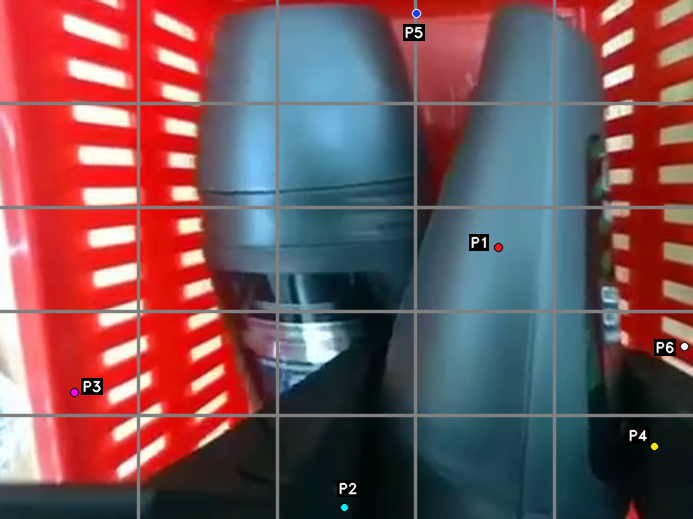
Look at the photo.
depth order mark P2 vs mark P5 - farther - Mark P5.
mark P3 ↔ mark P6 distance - 4in.
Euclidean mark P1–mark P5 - 3in.
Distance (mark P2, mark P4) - 2in.
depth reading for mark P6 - 4in.
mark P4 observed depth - 3in.
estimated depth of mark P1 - 3in.
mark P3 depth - 4in.
